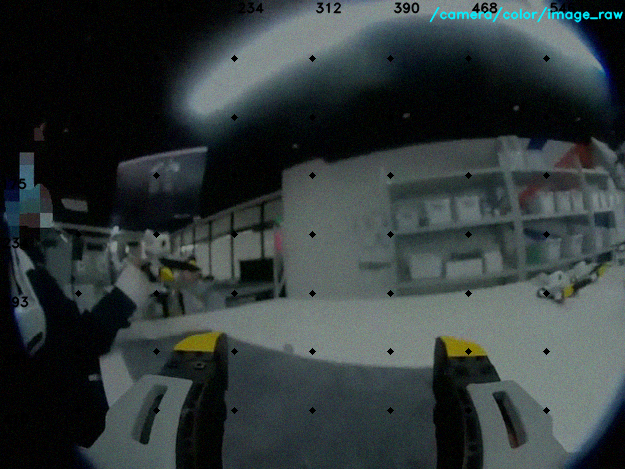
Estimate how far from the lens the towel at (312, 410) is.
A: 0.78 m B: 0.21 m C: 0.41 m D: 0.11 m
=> B
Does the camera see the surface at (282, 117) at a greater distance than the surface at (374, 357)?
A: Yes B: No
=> A
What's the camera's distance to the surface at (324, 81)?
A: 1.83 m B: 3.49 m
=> A
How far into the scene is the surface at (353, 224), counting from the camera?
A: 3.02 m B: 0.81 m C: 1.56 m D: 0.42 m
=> A
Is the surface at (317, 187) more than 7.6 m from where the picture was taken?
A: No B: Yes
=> A
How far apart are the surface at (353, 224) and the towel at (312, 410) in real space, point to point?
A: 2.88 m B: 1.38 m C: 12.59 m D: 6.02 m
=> A
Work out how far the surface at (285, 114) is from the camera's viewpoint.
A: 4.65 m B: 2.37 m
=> B
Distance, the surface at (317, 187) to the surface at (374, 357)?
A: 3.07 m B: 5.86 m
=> A
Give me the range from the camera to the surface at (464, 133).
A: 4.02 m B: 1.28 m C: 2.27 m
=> C
